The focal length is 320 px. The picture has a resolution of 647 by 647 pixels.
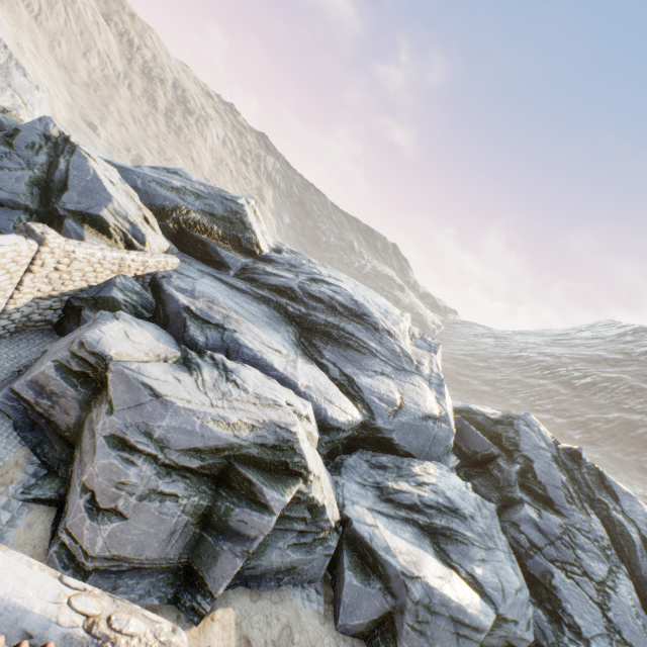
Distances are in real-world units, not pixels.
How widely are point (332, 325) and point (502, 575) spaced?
1101cm

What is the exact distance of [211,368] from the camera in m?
8.96

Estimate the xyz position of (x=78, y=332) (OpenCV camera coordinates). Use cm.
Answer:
(-637, 22, 841)

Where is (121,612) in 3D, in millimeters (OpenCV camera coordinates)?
(-2012, 2879, 3227)

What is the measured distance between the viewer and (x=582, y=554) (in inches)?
499

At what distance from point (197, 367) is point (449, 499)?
9.78 meters

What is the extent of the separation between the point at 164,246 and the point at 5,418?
9.09 m

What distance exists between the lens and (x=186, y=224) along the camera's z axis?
1644 cm

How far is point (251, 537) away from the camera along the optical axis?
21.2 feet

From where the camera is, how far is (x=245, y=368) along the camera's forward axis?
9.79 m

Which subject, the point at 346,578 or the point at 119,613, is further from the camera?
the point at 346,578

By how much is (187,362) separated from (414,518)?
8.72 metres

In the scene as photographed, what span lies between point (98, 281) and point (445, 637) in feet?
46.0

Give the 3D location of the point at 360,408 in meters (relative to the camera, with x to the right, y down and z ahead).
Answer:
(1.42, 3.29, 12.45)

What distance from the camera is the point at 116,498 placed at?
5477 millimetres

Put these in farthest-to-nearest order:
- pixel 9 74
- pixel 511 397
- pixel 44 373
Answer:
pixel 511 397 → pixel 9 74 → pixel 44 373

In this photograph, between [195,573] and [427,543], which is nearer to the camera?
[195,573]

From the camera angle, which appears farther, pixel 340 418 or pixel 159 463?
pixel 340 418

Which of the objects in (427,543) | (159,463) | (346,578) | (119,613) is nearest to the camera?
(119,613)

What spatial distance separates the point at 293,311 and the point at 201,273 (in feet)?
15.4

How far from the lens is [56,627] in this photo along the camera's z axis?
2883mm

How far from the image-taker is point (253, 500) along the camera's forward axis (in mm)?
6586

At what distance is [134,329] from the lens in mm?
9219
